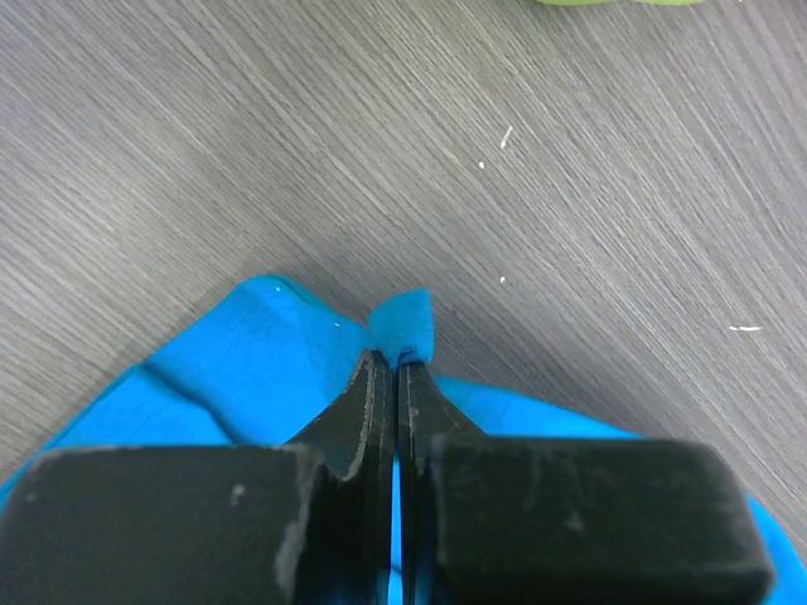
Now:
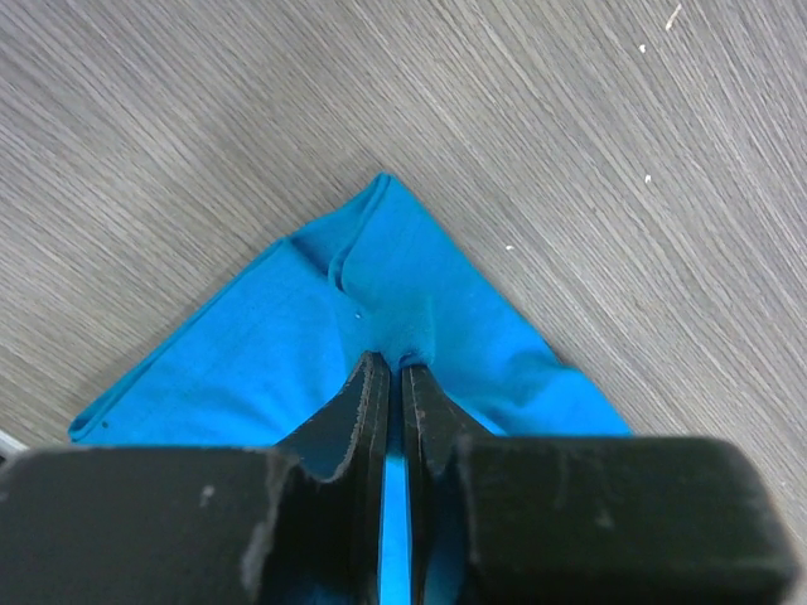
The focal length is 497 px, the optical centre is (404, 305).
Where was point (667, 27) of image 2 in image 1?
[502, 145]
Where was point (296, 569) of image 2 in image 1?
on the gripper
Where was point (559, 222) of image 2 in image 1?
hidden
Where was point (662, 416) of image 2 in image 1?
hidden
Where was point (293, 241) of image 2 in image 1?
[147, 366]
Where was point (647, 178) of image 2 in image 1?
[502, 279]
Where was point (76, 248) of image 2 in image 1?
out of view
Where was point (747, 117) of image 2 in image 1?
[588, 219]
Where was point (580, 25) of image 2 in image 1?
[419, 148]
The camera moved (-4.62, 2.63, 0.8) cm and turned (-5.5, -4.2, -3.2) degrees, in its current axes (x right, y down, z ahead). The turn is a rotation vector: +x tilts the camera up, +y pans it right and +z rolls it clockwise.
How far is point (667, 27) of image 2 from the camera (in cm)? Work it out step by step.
In image 1: (502, 145)
Lens distortion: small
Without the rotation = (502, 145) rotated by (5.5, 4.2, 3.2) degrees = (556, 94)
Disparity in x = 556 - 667 = -111 px
Pixels from centre = 556 - 404 = 152 px
Depth = (focal length · move right - pixels from centre · move ahead) / disparity = (497 · (-4.62) - 152 · 0.8) / (-111) = (-2296.14 - 121.6) / (-111) = -2417.74 / (-111) = 21.8 cm
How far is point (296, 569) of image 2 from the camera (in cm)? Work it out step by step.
In image 1: it moves with the camera, so can't triangulate
Estimated depth ≈ 4.0 cm
